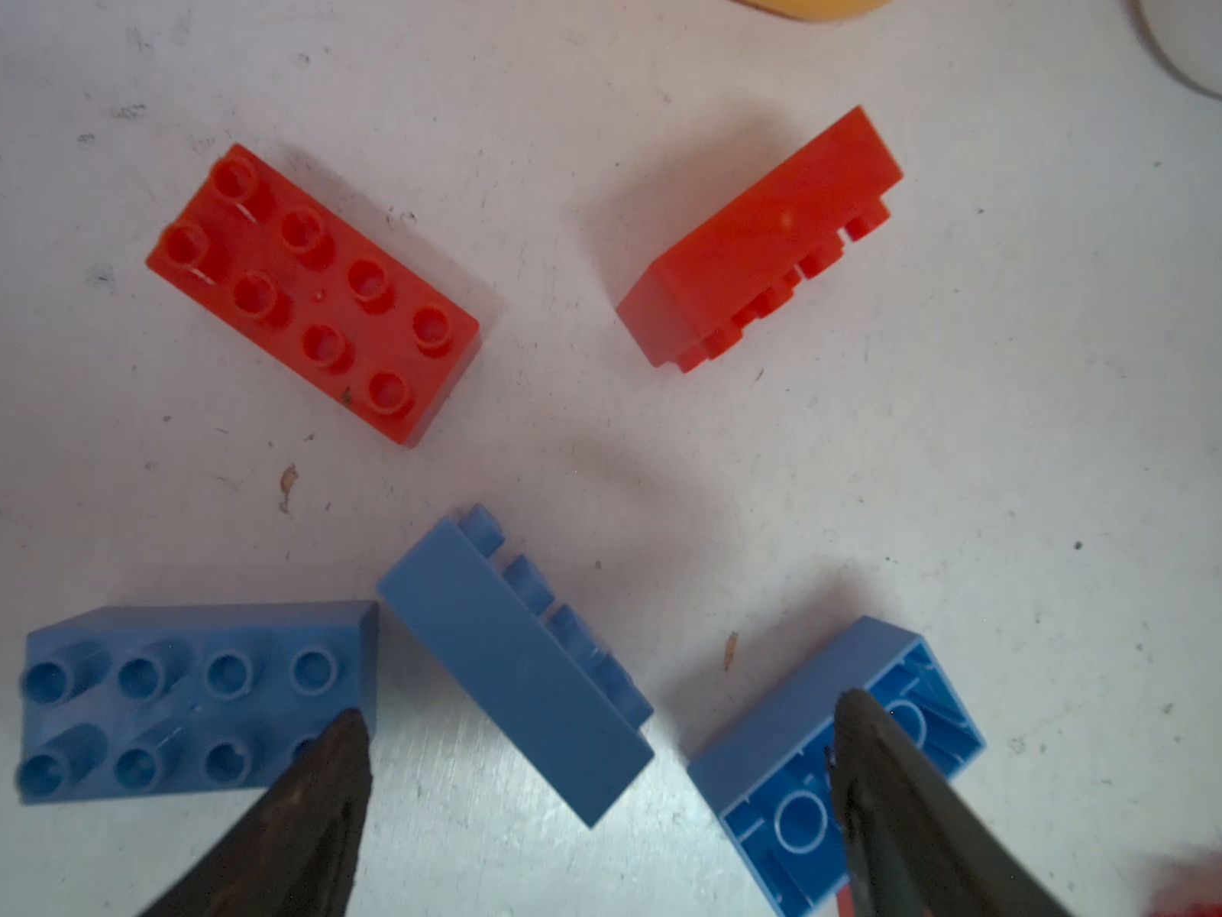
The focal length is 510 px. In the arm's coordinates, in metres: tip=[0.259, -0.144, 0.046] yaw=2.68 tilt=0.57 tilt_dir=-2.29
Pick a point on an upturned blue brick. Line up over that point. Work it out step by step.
Upturned blue brick: pixel (771, 763)
Spot straight below the gripper: (545, 723)
Offset right in the image ≈ 0.030 m
Offset up in the image ≈ 0.005 m, after correcting for the viewing angle (in raw pixels, the point is below the landing spot)
Image right, in the arm's axes = (cos(yaw), sin(yaw)) = (cos(2.68), sin(2.68)) = (-0.895, 0.445)
Image up, in the arm's axes = (-sin(yaw), cos(yaw)) = (-0.445, -0.895)
Move = offset right × image right + offset up × image up = 0.030 × (-0.895, 0.445) + 0.005 × (-0.445, -0.895) = (-0.029, 0.009) m
New position = tip + move = (0.259, -0.144) + (-0.029, 0.009) = (0.230, -0.135) m
Distance to move = √((-0.029)² + 0.009²) = 0.030 m
Lined up already (within 0.02 m)? 0.030 ≥ 0.02, so no
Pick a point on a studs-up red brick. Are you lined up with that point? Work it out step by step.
Studs-up red brick: pixel (311, 293)
Spot straight below the gripper: (545, 723)
Offset right in the image ≈ -0.051 m
Offset up in the image ≈ 0.084 m
Image right, in the arm's axes = (cos(yaw), sin(yaw)) = (cos(2.68), sin(2.68)) = (-0.895, 0.445)
Image up, in the arm's axes = (-sin(yaw), cos(yaw)) = (-0.445, -0.895)
Move = offset right × image right + offset up × image up = -0.051 × (-0.895, 0.445) + 0.084 × (-0.445, -0.895) = (0.008, -0.098) m
New position = tip + move = (0.259, -0.144) + (0.008, -0.098) = (0.267, -0.242) m
Distance to move = √(0.008² + (-0.098)²) = 0.098 m
Lined up (within 0.02 m)? 0.098 ≥ 0.02, so no
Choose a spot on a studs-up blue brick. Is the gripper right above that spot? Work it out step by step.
Studs-up blue brick: pixel (193, 698)
Spot straight below the gripper: (545, 723)
Offset right in the image ≈ -0.072 m
Offset up in the image ≈ 0.005 m
Image right, in the arm's axes = (cos(yaw), sin(yaw)) = (cos(2.68), sin(2.68)) = (-0.895, 0.445)
Image up, in the arm's axes = (-sin(yaw), cos(yaw)) = (-0.445, -0.895)
Move = offset right × image right + offset up × image up = -0.072 × (-0.895, 0.445) + 0.005 × (-0.445, -0.895) = (0.062, -0.037) m
New position = tip + move = (0.259, -0.144) + (0.062, -0.037) = (0.321, -0.181) m
Distance to move = √(0.062² + (-0.037)²) = 0.072 m
Lined up (within 0.02 m)? 0.072 ≥ 0.02, so no
